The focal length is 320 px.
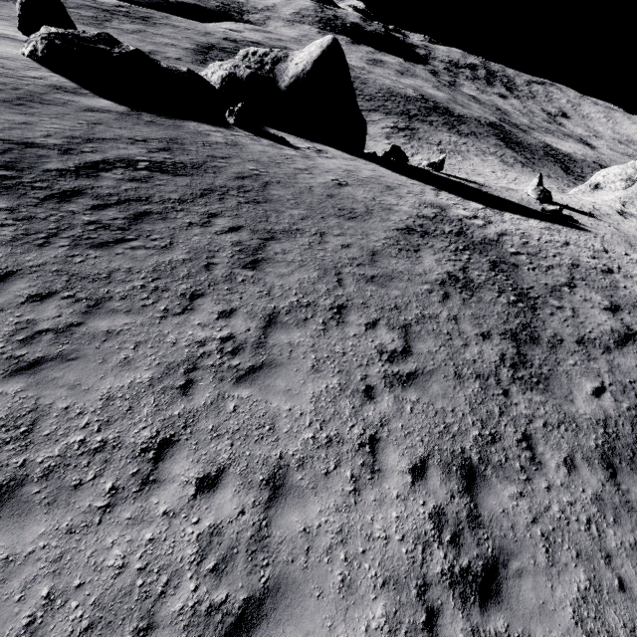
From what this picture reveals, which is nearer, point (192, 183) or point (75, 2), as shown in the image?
point (192, 183)

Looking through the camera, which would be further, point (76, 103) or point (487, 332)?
point (76, 103)

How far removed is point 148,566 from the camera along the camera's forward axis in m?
4.57

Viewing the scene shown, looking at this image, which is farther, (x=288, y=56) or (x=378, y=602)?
(x=288, y=56)

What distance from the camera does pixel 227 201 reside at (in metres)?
12.2

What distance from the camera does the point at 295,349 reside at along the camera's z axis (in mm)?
8086

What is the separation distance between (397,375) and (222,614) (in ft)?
19.0

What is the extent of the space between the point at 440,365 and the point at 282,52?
28.3m

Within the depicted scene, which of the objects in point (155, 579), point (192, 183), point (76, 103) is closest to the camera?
point (155, 579)

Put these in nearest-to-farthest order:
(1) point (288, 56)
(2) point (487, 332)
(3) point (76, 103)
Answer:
(2) point (487, 332) < (3) point (76, 103) < (1) point (288, 56)

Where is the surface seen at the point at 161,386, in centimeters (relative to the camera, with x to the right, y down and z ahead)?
(-321, 140, 653)

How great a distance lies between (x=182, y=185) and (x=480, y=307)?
39.5ft

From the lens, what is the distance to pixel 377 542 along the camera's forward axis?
216 inches

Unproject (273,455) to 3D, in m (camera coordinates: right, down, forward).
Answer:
(-0.87, 2.62, 6.10)

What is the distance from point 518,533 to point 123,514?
7083 millimetres

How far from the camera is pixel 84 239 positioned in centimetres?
888

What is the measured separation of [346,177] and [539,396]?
14.0 m

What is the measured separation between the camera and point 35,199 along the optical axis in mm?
9469

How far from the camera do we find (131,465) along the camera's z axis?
541cm

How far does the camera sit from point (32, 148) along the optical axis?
11172 mm

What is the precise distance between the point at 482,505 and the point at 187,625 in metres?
5.49

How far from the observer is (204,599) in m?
4.47

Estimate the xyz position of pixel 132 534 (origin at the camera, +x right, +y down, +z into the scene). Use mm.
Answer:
(-2782, 3244, 4773)
